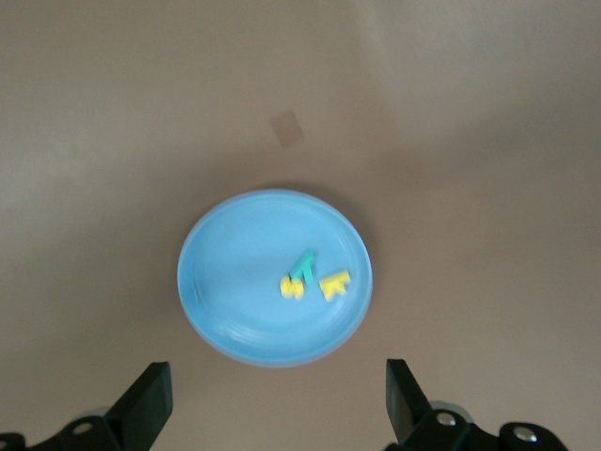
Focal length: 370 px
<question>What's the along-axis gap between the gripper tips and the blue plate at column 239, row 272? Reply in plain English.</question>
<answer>Roughly 222 mm.</answer>
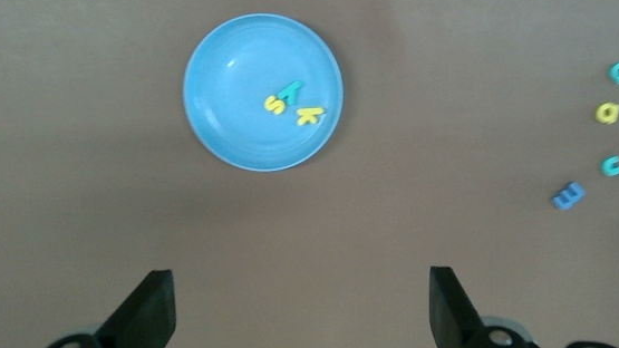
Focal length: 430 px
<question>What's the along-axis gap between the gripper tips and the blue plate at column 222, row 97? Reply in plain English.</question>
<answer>Roughly 397 mm.</answer>
